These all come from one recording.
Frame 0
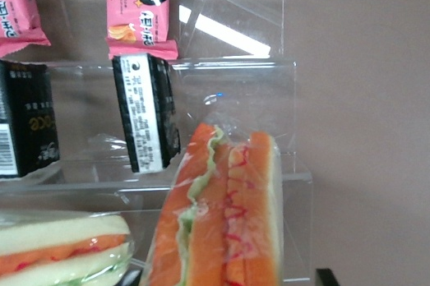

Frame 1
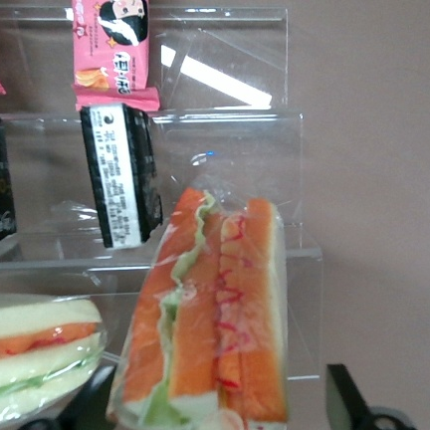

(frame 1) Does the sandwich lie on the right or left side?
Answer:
left
